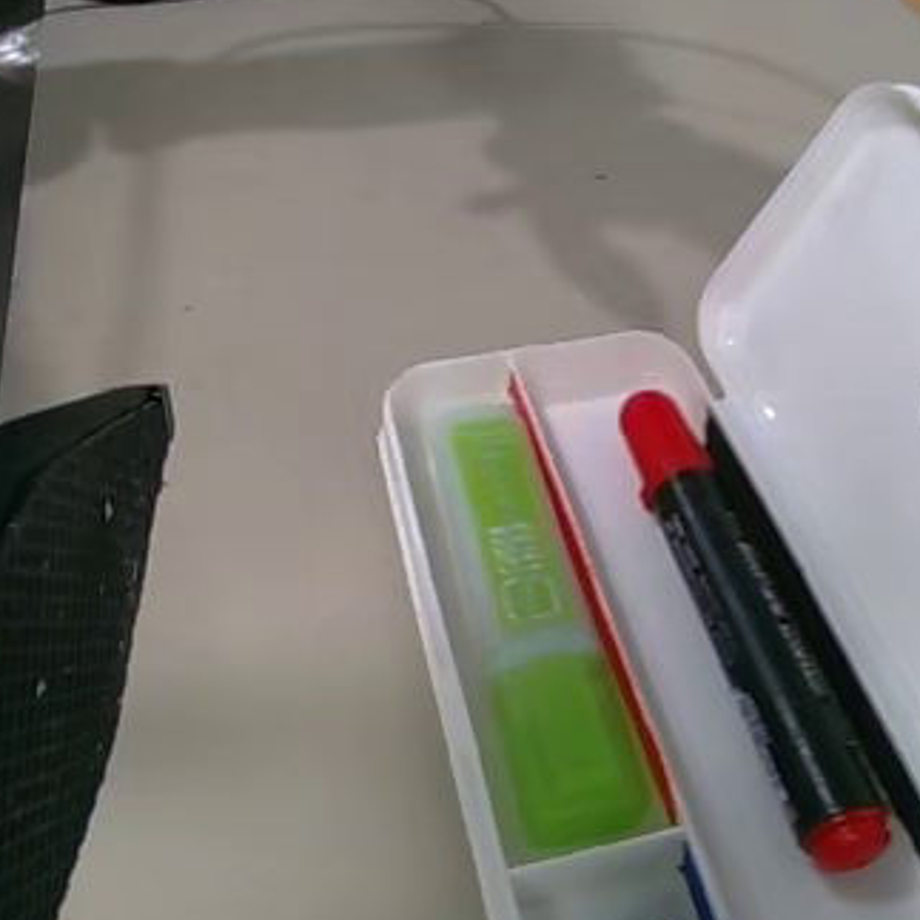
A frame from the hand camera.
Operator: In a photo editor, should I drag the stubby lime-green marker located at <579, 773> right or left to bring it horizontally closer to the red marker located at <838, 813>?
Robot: right
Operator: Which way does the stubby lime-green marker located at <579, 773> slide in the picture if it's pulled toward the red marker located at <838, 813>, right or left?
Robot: right
